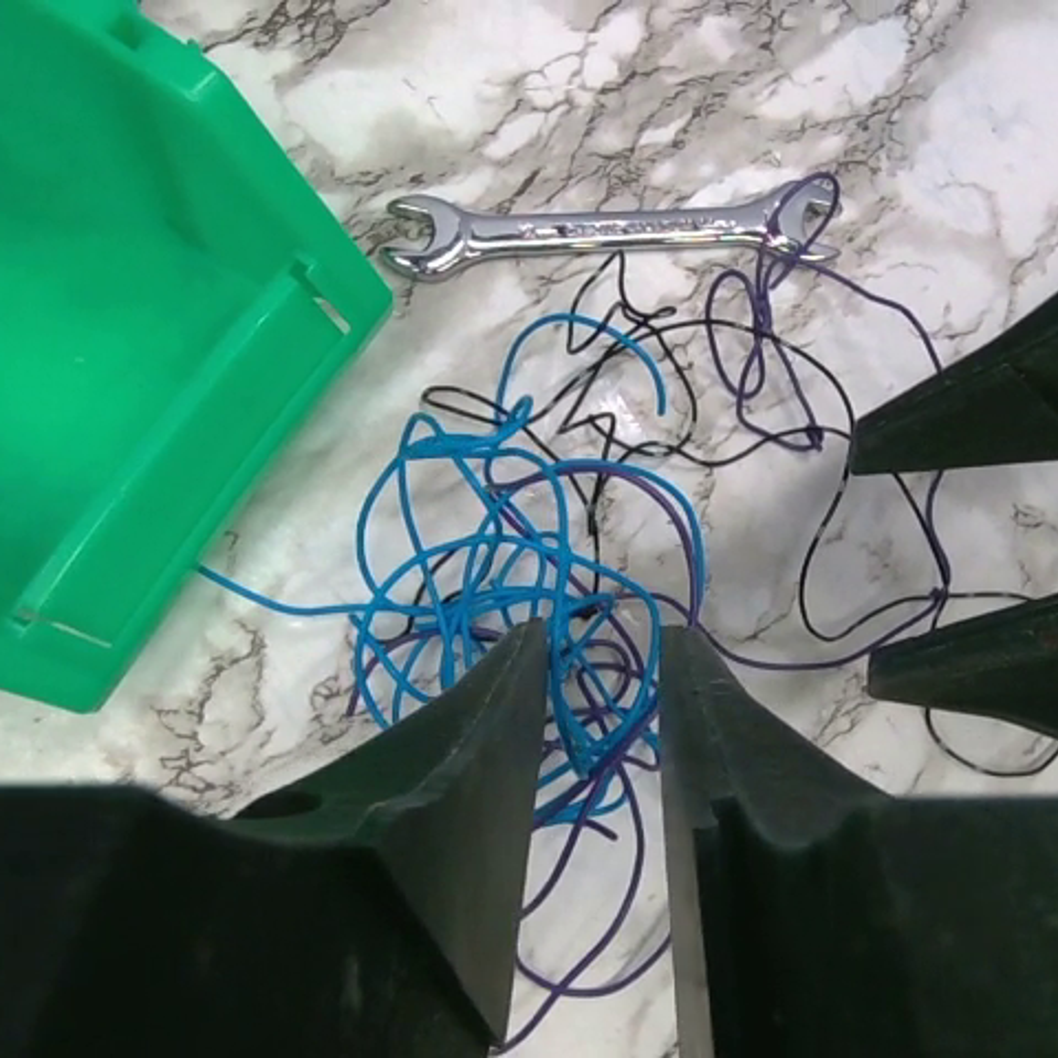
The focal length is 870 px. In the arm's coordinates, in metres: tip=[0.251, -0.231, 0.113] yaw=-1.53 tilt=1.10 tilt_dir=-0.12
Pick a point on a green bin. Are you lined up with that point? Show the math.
Green bin: pixel (150, 296)
Where the gripper would land if it went straight down: (520, 674)
Gap right in the image ≈ -0.101 m
Gap up in the image ≈ 0.097 m
Image right, in the arm's axes = (cos(yaw), sin(yaw)) = (cos(-1.53), sin(-1.53)) = (0.041, -0.999)
Image up, in the arm's axes = (-sin(yaw), cos(yaw)) = (0.999, 0.041)
Move = gap right · image right + gap up · image up = -0.101 · (0.041, -0.999) + 0.097 · (0.999, 0.041) = (0.093, 0.105) m
Goal = tip + move = (0.251, -0.231) + (0.093, 0.105) = (0.344, -0.126) m
Distance to move = √(0.093² + 0.105²) = 0.140 m
Lined up (within 0.02 m)? 0.140 ≥ 0.02, so no
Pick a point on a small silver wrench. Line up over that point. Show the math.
Small silver wrench: pixel (768, 221)
Where the gripper would land if it went straight down: (520, 674)
Gap right in the image ≈ 0.076 m
Gap up in the image ≈ 0.148 m
Image right, in the arm's axes = (cos(yaw), sin(yaw)) = (cos(-1.53), sin(-1.53)) = (0.041, -0.999)
Image up, in the arm's axes = (-sin(yaw), cos(yaw)) = (0.999, 0.041)
Move = gap right · image right + gap up · image up = 0.076 · (0.041, -0.999) + 0.148 · (0.999, 0.041) = (0.151, -0.070) m
Goal = tip + move = (0.251, -0.231) + (0.151, -0.070) = (0.402, -0.301) m
Distance to move = √(0.151² + (-0.070)²) = 0.166 m
Lined up already (within 0.02 m)? 0.166 ≥ 0.02, so no
